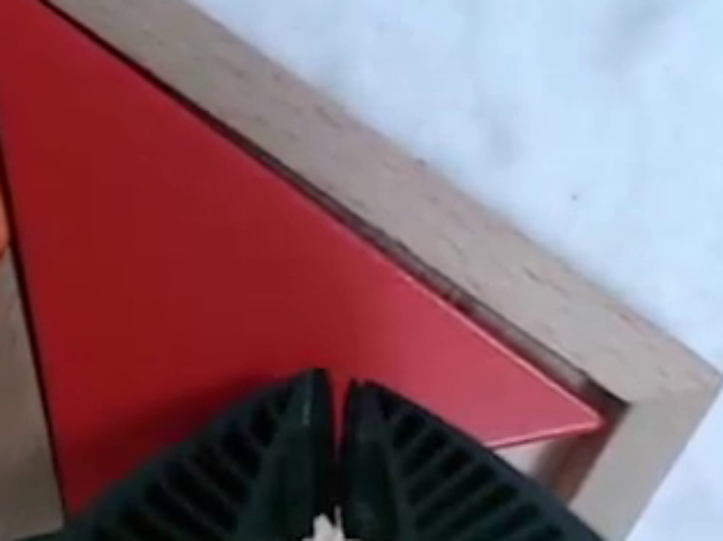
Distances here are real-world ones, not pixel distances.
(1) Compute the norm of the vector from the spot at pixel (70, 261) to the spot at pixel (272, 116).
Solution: 3.1 cm
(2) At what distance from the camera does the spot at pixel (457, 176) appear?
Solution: 14.1 cm
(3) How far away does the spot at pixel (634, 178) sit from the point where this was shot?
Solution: 14.5 cm
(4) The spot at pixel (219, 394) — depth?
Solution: 13.4 cm
